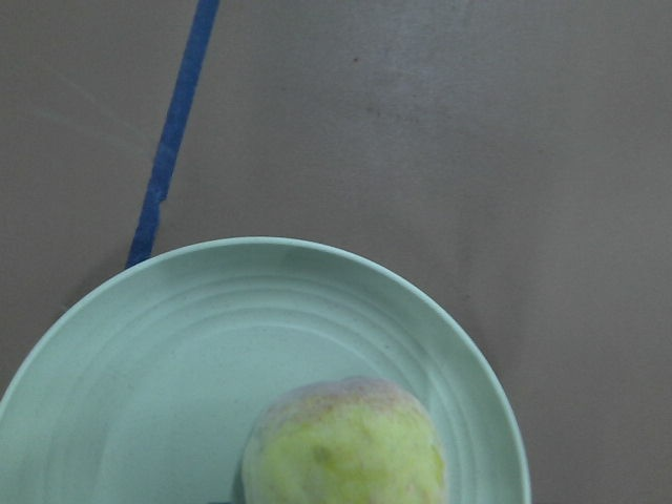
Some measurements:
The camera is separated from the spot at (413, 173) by 238 millimetres.
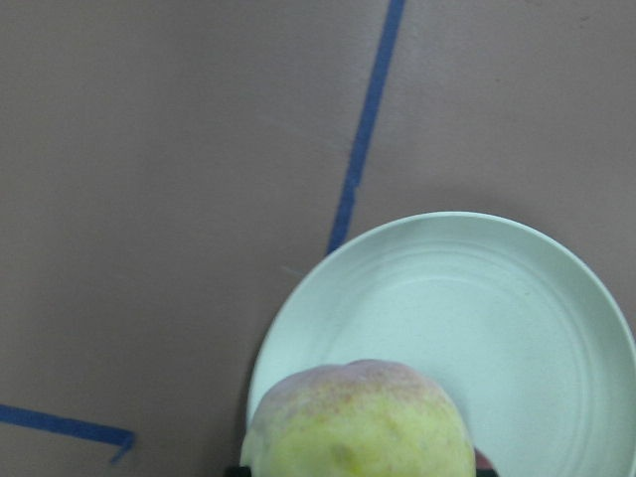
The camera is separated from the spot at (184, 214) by 280 millimetres.
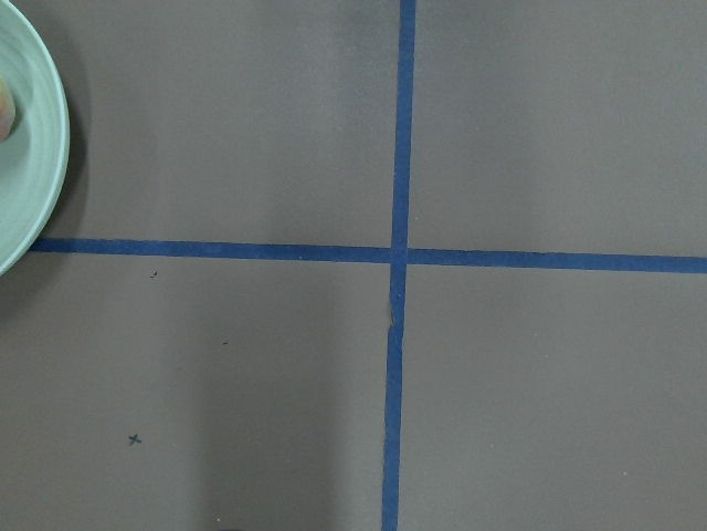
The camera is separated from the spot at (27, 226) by 325 millimetres.
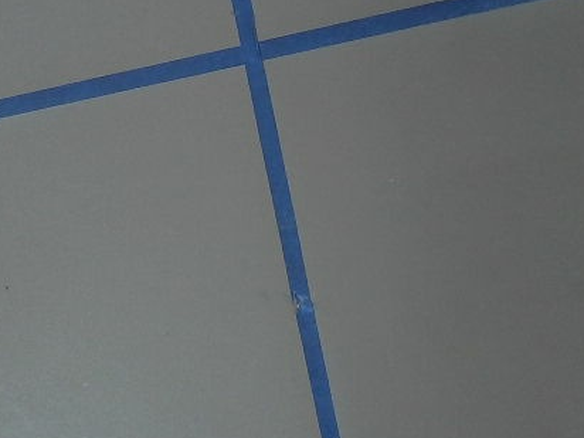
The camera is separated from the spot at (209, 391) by 368 millimetres.
